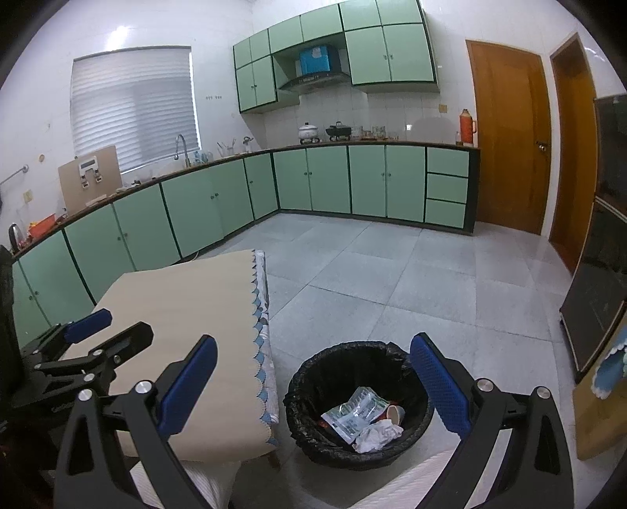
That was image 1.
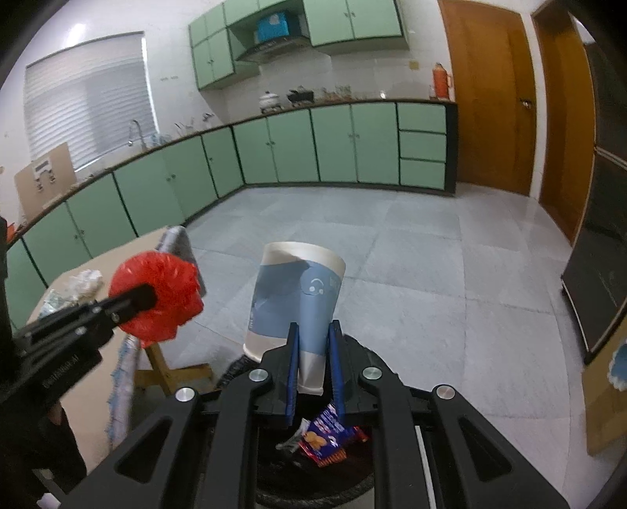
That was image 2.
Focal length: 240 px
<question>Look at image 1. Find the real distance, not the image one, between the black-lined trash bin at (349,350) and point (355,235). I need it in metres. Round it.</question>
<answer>A string stretched from the black-lined trash bin at (349,350) to point (355,235) would measure 1.5 m.</answer>
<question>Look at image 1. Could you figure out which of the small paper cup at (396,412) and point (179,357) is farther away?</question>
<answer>Given the small paper cup at (396,412) and point (179,357), the farther one from the lens is the small paper cup at (396,412).</answer>
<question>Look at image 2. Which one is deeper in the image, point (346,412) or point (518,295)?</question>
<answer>Ranking point (518,295) and point (346,412) by depth, the farther comes out as point (518,295).</answer>
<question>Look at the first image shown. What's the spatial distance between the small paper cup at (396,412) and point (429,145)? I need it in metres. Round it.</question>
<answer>The vector from the small paper cup at (396,412) to point (429,145) has a length of 1.9 m.</answer>
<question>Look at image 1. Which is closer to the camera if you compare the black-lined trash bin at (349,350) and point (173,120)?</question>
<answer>Looking at the black-lined trash bin at (349,350) and point (173,120), the camera sits closer to the black-lined trash bin at (349,350).</answer>
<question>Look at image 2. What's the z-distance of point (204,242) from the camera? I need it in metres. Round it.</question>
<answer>In camera coordinates, point (204,242) has a depth of 1.6 m.</answer>
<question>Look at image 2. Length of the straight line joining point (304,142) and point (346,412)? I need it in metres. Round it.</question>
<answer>Going straight from point (304,142) to point (346,412) covers 2.2 m.</answer>
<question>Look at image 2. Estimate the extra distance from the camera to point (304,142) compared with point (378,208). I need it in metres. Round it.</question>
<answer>The depth of point (304,142) exceeds that of point (378,208) by 0.3 m.</answer>
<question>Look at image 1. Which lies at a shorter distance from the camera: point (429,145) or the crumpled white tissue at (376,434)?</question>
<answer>In the comparison between point (429,145) and the crumpled white tissue at (376,434), the closer to the camera is the crumpled white tissue at (376,434).</answer>
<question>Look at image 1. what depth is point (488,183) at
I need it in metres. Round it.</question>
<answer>The camera is separated from point (488,183) by 1.9 m.</answer>
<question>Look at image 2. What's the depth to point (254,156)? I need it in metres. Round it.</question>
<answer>The camera sees point (254,156) at a depth of 2.3 m.</answer>
